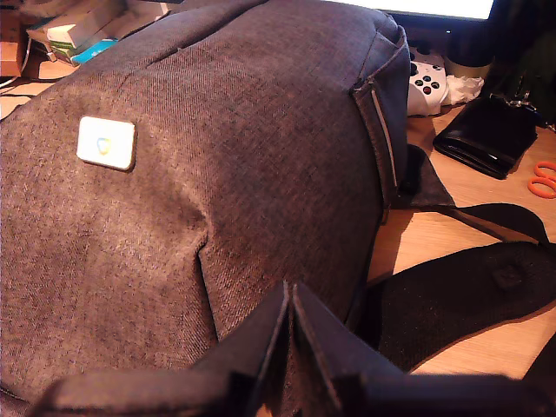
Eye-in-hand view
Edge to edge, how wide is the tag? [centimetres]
2.7 centimeters
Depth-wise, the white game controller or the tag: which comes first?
the tag
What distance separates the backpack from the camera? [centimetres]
25.4 centimeters
